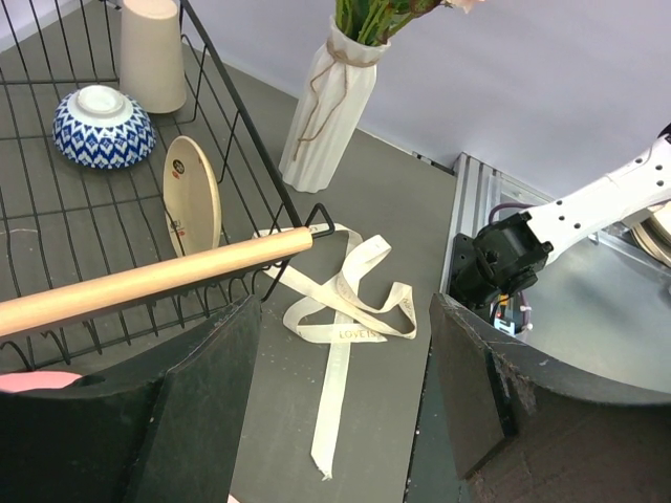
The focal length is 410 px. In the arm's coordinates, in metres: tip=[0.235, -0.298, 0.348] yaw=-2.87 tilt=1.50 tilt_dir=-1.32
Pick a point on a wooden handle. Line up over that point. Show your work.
Wooden handle: at (47, 308)
Spot straight below the gripper: (246, 456)
Gap right in the picture ≈ -0.142 m
Gap up in the picture ≈ 0.038 m
Picture right, in the arm's axes = (cos(yaw), sin(yaw)) = (cos(-2.87), sin(-2.87)) = (-0.963, -0.268)
Picture up, in the arm's axes = (-sin(yaw), cos(yaw)) = (0.268, -0.963)
Move = gap right × picture right + gap up × picture up = -0.142 × (-0.963, -0.268) + 0.038 × (0.268, -0.963) = (0.147, 0.001) m
Goal = tip + move = (0.235, -0.298) + (0.147, 0.001) = (0.382, -0.297) m
Length of the move = √(0.147² + 0.001²) = 0.147 m
Lined up already (within 0.02 m)? 0.147 ≥ 0.02, so no
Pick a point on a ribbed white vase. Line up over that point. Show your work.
Ribbed white vase: at (343, 70)
Spot straight below the gripper: (246, 456)
Gap right in the picture ≈ 0.032 m
Gap up in the picture ≈ 0.358 m
Picture right, in the arm's axes = (cos(yaw), sin(yaw)) = (cos(-2.87), sin(-2.87)) = (-0.963, -0.268)
Picture up, in the arm's axes = (-sin(yaw), cos(yaw)) = (0.268, -0.963)
Move = gap right × picture right + gap up × picture up = 0.032 × (-0.963, -0.268) + 0.358 × (0.268, -0.963) = (0.065, -0.353) m
Goal = tip + move = (0.235, -0.298) + (0.065, -0.353) = (0.300, -0.651) m
Length of the move = √(0.065² + (-0.353)²) = 0.359 m
Lined up already (within 0.02 m)? 0.359 ≥ 0.02, so no
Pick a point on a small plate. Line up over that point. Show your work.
Small plate: at (190, 182)
Spot straight below the gripper: (246, 456)
Gap right in the picture ≈ -0.110 m
Gap up in the picture ≈ 0.263 m
Picture right, in the arm's axes = (cos(yaw), sin(yaw)) = (cos(-2.87), sin(-2.87)) = (-0.963, -0.268)
Picture up, in the arm's axes = (-sin(yaw), cos(yaw)) = (0.268, -0.963)
Move = gap right × picture right + gap up × picture up = -0.110 × (-0.963, -0.268) + 0.263 × (0.268, -0.963) = (0.176, -0.224) m
Goal = tip + move = (0.235, -0.298) + (0.176, -0.224) = (0.411, -0.522) m
Length of the move = √(0.176² + (-0.224)²) = 0.285 m
Lined up already (within 0.02 m)? 0.285 ≥ 0.02, so no
